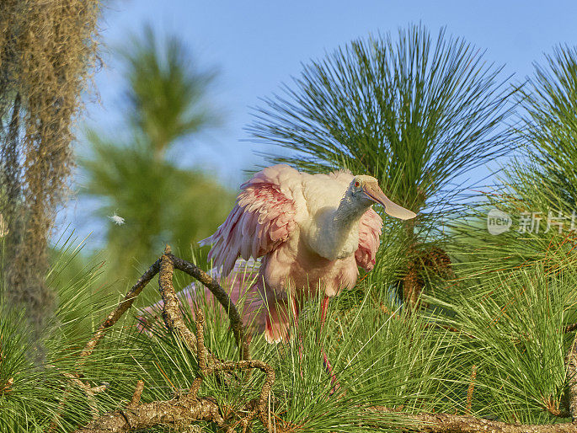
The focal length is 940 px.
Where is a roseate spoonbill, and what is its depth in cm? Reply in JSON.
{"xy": [300, 238], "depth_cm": 226.1}
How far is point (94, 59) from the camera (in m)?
1.518
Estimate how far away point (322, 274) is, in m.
2.268
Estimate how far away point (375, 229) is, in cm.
224.5
